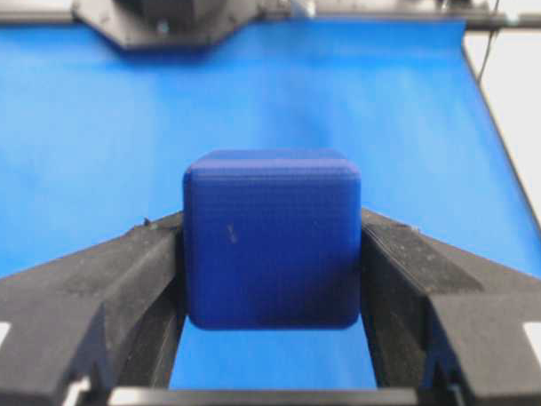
Q: Could you work out the distance between point x=75, y=386 and point x=163, y=234 (mm)? Number only.
A: 50
Q: From the camera's point of view, how much farther is point x=422, y=80 than point x=70, y=236 (mm)? Number only.
A: 133
Q: Tell me how far into the scene point x=75, y=386 sits, measured from the camera. I need it in mm. Number only.
A: 87
Q: If I'm looking through this camera, how far away is point x=163, y=234 (mm)? Number only.
A: 132
Q: In the actual world, point x=77, y=39 is how far from point x=83, y=197 (mm)? Number only.
A: 197
Q: Need depth of point x=301, y=53 from the camera. I need it in mm. Number only.
A: 583
